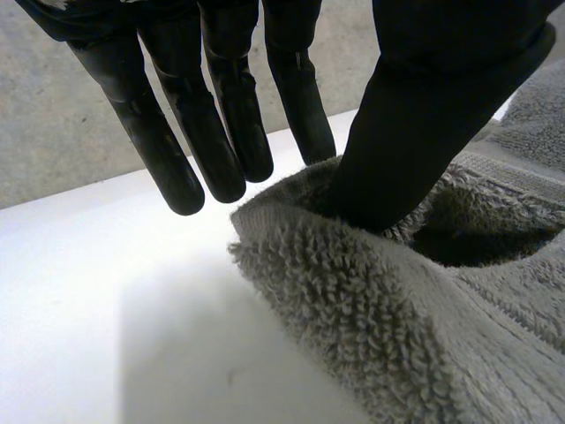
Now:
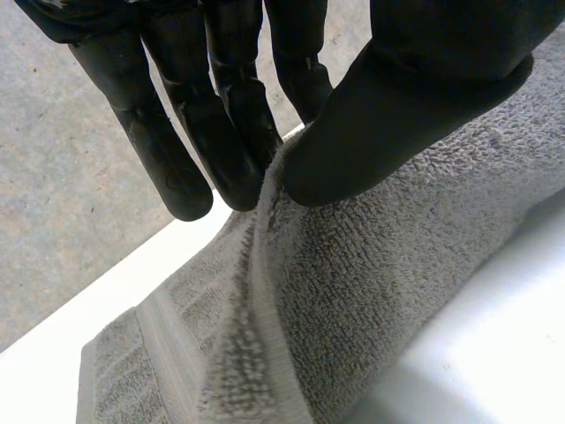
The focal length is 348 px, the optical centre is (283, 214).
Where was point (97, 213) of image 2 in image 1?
[88, 125]
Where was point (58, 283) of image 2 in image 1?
[21, 180]
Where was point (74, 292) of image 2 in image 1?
[34, 196]
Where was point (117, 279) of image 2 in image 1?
[83, 199]
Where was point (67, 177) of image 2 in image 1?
[70, 75]
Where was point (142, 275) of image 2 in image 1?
[109, 204]
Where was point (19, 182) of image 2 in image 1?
[17, 60]
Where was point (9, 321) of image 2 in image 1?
out of view
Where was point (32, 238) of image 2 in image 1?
[10, 123]
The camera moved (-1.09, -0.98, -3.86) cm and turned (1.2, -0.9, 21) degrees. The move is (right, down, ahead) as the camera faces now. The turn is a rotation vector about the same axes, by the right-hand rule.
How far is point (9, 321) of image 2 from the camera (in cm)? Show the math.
Same point in image 1: out of view, so can't triangulate
Depth ≈ 55.3 cm
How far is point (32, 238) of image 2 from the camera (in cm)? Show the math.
Same point in image 1: (10, 123)
Lens distortion: small
Without the rotation = (10, 123) rotated by (-1.2, 0.9, -21) degrees = (6, 233)
Parallax in x = 6 - 32 = -26 px
Pixels from centre = 6 - 283 = -277 px
Depth = (focal length · move right - pixels from centre · move ahead) / parallax = (348 · (-1.09) - (-277) · (-3.86)) / (-26) = (-379.32 - 1069.22) / (-26) = -1448.54 / (-26) = 55.7 cm
